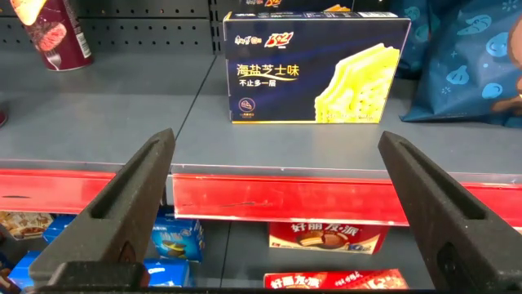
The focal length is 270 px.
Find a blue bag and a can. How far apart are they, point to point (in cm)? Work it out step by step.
Blue bag: at (470, 85), depth ≈ 25.0 cm
Can: at (47, 17), depth ≈ 34.7 cm
Difference across the image ≈ 48.9 cm
Depth difference = 34.7 - 25.0 = 9.7 cm
Straight-line distance = √(difference across the image² + depth difference²) = √(48.9² + 9.7²) = 49.9 cm
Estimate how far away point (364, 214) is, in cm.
23.1
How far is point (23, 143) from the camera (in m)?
0.258
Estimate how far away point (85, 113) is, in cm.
30.1
